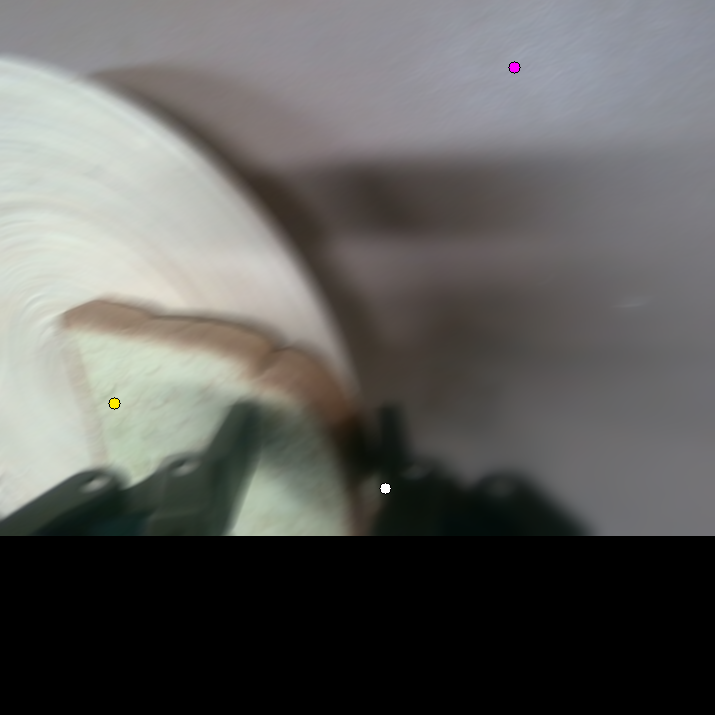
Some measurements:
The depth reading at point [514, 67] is 157 millimetres.
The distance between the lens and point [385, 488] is 124 millimetres.
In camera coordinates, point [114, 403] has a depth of 196 millimetres.
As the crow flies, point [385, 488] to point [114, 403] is 130 millimetres.
